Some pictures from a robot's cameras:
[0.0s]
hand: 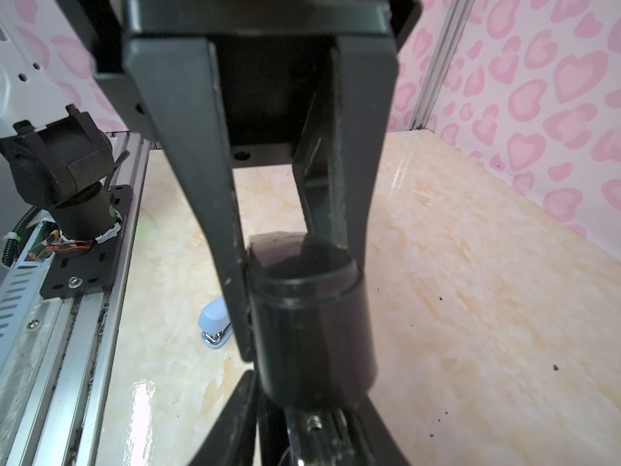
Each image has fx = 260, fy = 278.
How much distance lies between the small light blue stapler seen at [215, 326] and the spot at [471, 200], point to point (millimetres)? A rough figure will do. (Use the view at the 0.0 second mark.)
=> 502 millimetres
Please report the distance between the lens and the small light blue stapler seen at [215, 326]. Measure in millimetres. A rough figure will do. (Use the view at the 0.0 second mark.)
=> 251 millimetres
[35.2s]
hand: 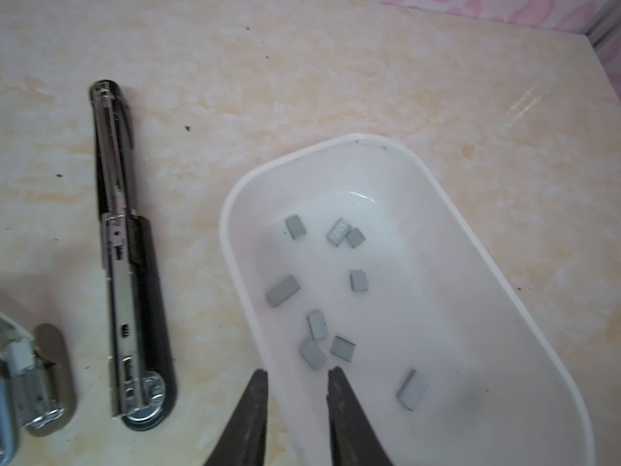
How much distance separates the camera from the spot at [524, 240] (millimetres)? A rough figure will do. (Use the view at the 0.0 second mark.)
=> 448 millimetres
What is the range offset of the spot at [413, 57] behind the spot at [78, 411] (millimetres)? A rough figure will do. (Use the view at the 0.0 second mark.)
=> 473 millimetres
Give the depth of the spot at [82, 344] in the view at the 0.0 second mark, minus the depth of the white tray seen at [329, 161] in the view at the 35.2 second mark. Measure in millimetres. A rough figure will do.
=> 39 millimetres
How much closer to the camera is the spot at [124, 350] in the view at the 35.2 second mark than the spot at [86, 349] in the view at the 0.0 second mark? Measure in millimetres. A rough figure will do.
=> 86 millimetres
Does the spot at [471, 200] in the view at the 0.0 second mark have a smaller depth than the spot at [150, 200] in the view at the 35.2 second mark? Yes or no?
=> no
